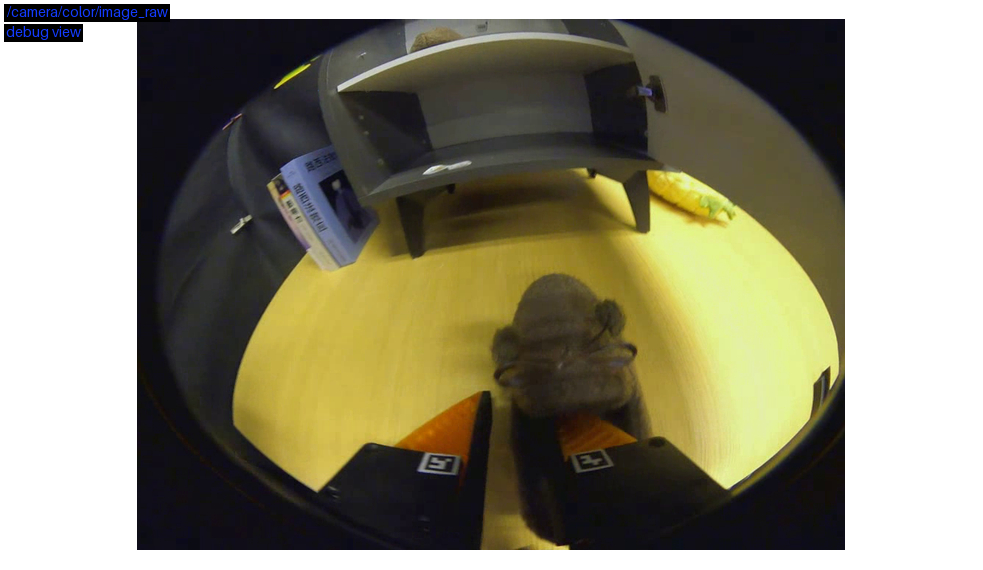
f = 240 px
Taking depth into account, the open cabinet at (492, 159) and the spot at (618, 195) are twenty-five centimetres apart.
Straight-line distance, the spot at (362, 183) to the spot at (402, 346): twenty-one centimetres.
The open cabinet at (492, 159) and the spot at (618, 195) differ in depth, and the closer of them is the open cabinet at (492, 159).
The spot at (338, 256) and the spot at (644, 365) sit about forty-seven centimetres from each other.
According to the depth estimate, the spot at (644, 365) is fifteen centimetres from the camera.
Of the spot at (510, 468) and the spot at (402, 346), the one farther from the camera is the spot at (402, 346).
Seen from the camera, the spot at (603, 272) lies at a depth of twenty-three centimetres.
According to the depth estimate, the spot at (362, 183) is twenty-three centimetres from the camera.
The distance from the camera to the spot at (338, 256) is thirty-eight centimetres.
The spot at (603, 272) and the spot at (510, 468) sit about twenty-two centimetres from each other.
